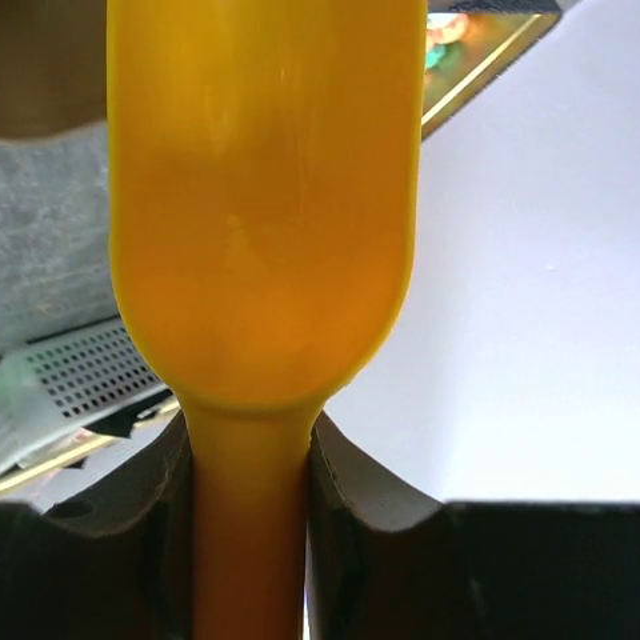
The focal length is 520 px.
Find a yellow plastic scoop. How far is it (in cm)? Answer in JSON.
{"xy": [266, 116], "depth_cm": 8.4}
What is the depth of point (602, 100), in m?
0.461
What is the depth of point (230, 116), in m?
0.085
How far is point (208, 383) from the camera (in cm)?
9.4
